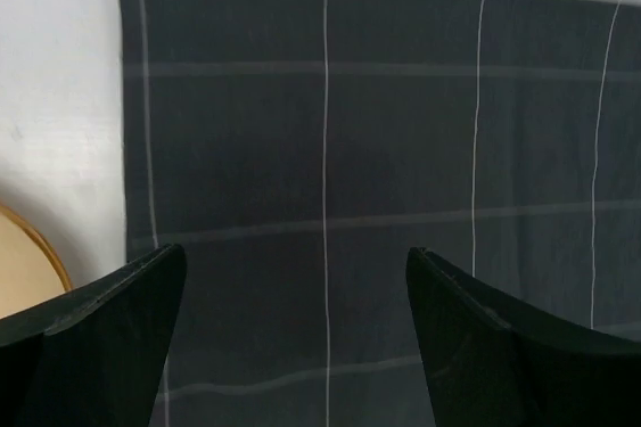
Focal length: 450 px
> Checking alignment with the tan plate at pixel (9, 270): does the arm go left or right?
Left.
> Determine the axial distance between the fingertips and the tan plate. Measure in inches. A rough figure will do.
1in.
